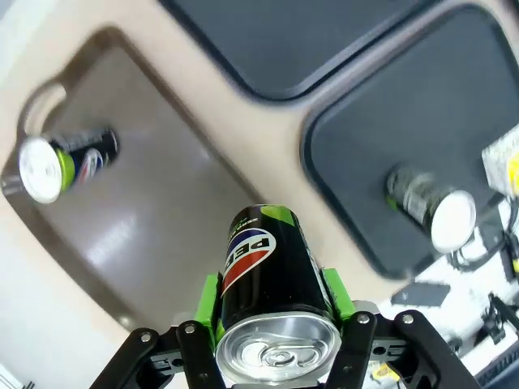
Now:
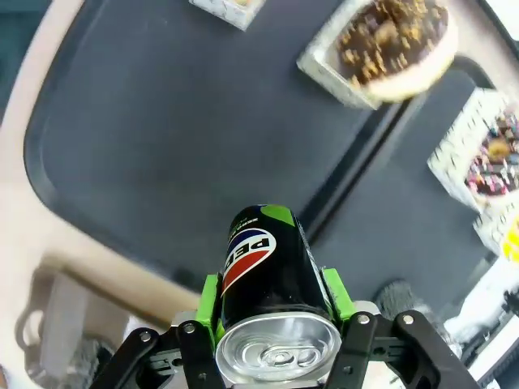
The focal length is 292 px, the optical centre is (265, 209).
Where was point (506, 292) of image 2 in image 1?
[491, 294]
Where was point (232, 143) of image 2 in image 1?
out of view
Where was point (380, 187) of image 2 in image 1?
[412, 71]
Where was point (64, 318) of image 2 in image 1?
[85, 104]
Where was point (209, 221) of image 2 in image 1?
[274, 37]
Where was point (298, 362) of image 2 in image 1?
moved
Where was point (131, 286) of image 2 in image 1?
[176, 77]
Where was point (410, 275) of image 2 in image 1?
[423, 173]
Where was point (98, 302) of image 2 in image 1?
[133, 89]
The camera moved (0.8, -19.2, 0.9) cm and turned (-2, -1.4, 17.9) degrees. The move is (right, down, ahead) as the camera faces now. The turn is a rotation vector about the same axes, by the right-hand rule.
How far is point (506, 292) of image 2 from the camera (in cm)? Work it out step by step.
In image 1: (491, 294)
Lens distortion: too large to triangulate
Estimated depth ~ 50.6 cm
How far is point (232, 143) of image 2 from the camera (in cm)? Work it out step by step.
In image 1: out of view, so can't triangulate
Estimated depth ~ 22.8 cm
